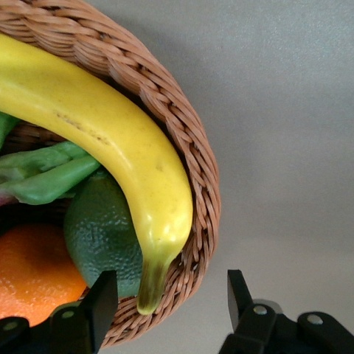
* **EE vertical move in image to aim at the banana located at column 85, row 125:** up
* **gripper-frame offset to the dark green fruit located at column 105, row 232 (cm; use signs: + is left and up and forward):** [4.0, 2.7, 0.9]
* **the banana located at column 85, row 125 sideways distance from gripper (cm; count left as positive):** 4.5
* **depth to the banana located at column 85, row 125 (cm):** 15.1
